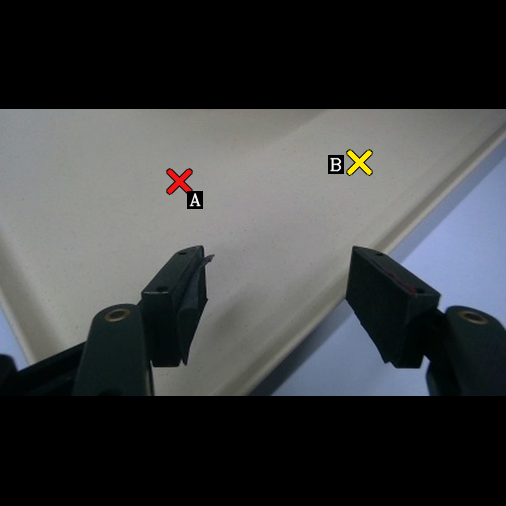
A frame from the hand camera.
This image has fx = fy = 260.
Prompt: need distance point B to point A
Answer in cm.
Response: 15.3

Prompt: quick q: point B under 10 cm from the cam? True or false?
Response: false

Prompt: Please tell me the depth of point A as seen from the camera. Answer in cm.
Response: 21.2

